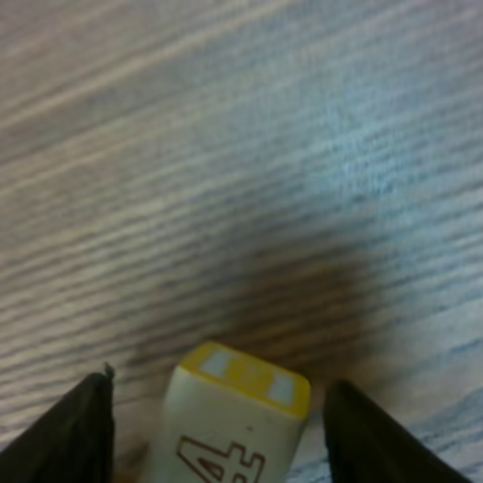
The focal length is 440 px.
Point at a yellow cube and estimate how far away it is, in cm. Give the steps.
Location: (235, 408)
Opposite edges: (162, 407), (294, 448)
Span in pixels = sqrt((294 - 162)^2 + (448 - 407)^2) = 138 px
Physical span ≈ 2.9 cm
Distance from the camera = focal length * physical span / span in pixels = 440 * 2.9 / 138 = 9.2 cm
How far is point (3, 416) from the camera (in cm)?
13.2
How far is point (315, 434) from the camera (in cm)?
11.5
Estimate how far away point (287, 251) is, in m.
0.118
